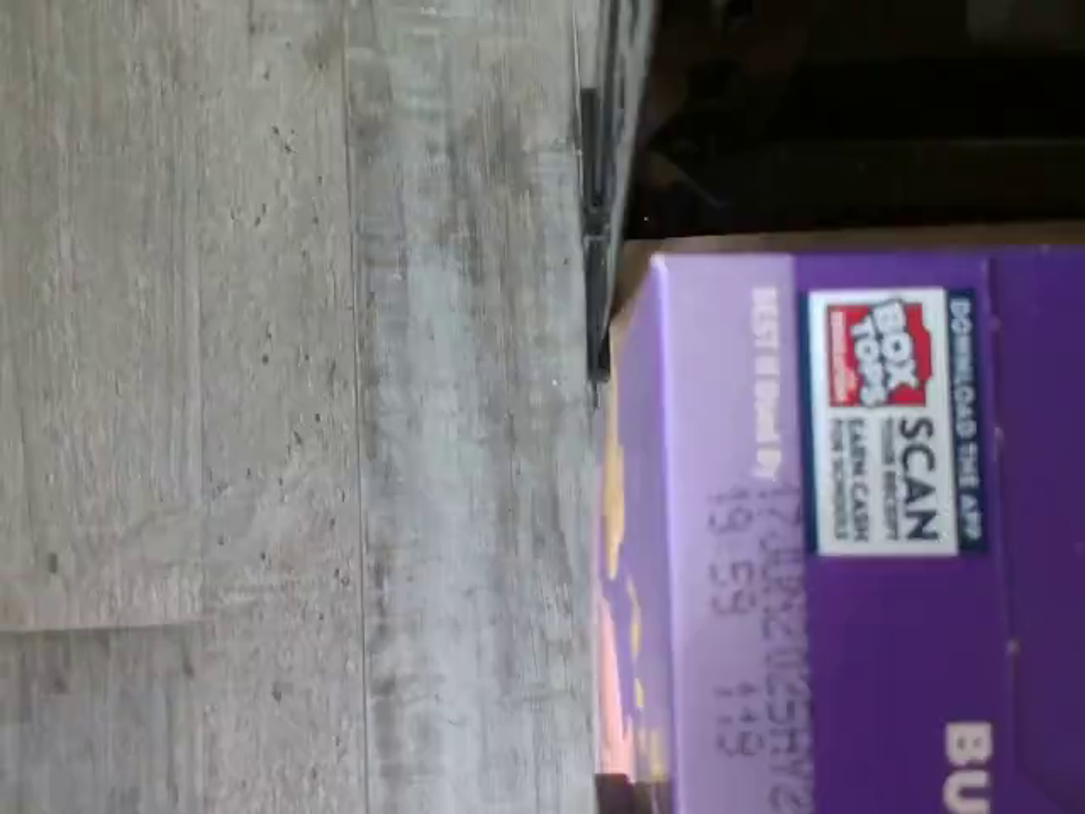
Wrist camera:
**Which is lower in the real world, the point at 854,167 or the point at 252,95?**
the point at 252,95

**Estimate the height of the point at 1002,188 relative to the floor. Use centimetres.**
12.2cm

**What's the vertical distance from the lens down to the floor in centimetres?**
37.2cm

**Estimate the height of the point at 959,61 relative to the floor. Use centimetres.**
13.9cm

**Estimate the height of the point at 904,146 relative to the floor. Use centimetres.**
13.2cm

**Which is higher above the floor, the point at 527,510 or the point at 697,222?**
the point at 697,222

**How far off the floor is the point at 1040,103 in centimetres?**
13.5cm

